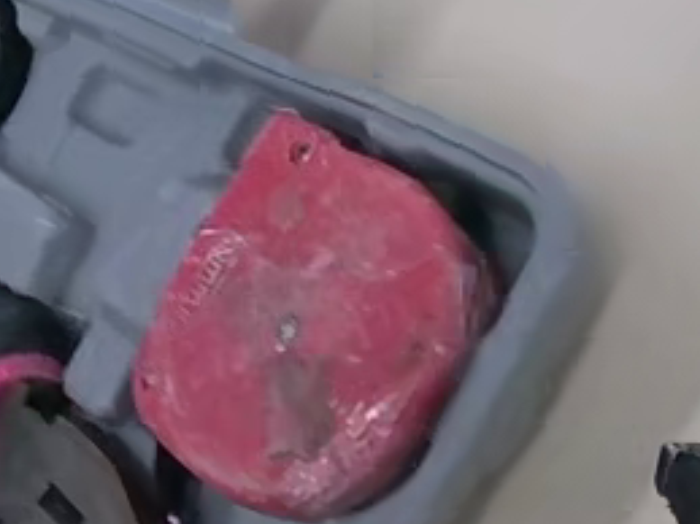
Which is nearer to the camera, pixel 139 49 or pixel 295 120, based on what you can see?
pixel 295 120

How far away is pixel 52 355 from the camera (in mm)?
207

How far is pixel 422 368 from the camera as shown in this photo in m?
0.157

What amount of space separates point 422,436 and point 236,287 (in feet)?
0.140

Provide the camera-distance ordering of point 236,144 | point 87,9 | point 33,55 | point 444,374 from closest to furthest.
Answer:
point 444,374, point 236,144, point 87,9, point 33,55

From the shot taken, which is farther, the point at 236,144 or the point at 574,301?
the point at 236,144

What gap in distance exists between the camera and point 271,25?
219 millimetres

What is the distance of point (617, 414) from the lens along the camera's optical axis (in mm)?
161

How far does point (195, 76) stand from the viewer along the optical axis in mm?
210

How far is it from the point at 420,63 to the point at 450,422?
7.1cm

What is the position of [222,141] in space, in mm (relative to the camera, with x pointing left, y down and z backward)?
(24, -22, -201)

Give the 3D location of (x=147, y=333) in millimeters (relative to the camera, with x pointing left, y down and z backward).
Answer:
(36, 13, -187)

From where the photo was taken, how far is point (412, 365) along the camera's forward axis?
0.158m

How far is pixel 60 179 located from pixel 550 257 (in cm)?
12.0

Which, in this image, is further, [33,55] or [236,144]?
[33,55]

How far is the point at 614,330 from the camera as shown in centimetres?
16.5

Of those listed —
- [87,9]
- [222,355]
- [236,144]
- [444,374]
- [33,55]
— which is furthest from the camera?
[33,55]

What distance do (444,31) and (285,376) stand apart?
2.78 inches

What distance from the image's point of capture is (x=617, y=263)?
0.168 meters

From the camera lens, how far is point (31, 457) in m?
0.196

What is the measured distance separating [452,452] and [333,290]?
32 millimetres

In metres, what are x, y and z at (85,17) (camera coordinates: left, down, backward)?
(0.055, -0.051, -0.225)

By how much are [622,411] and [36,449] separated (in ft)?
0.345
